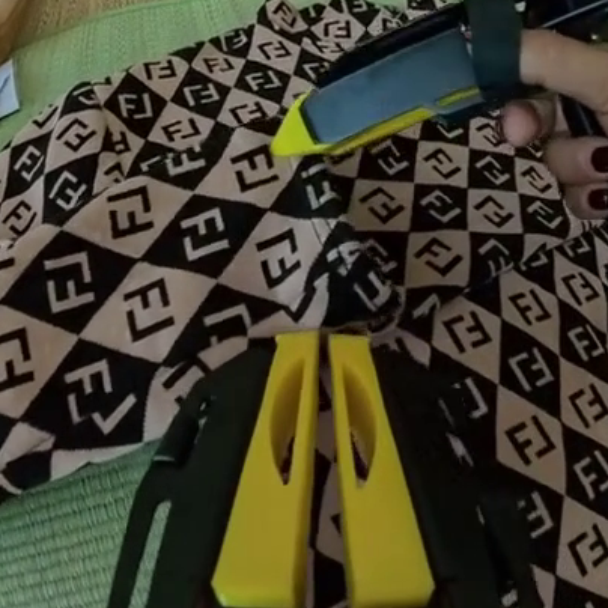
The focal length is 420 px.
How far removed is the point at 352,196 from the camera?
28.7 centimetres

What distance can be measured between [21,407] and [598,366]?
0.342 metres

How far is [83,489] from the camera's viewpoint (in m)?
0.194

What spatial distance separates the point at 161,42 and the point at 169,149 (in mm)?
190

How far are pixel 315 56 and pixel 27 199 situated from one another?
0.283 metres

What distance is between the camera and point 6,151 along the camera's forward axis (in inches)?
10.69

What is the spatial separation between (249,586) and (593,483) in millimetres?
240

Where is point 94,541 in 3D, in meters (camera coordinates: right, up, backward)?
(-0.110, -0.119, -0.182)

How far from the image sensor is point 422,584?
2.26 inches

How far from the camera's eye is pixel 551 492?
0.199 m

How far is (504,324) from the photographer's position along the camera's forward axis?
0.837 ft

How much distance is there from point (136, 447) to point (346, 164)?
230 mm

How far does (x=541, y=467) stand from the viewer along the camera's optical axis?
0.207 metres

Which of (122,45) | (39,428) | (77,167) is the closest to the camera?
(39,428)

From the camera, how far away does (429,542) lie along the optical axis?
6.4 cm

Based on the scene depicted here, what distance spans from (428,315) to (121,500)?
8.05 inches

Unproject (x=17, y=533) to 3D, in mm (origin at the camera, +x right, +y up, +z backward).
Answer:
(-158, -119, -178)

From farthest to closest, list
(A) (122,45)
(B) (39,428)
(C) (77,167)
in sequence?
(A) (122,45), (C) (77,167), (B) (39,428)

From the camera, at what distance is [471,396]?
8.98 inches

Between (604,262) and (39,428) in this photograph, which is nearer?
(39,428)

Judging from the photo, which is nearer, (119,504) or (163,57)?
(119,504)

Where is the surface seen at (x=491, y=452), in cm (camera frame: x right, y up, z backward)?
(10.4, -8.1, -21.1)

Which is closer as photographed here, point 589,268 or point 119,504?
point 119,504
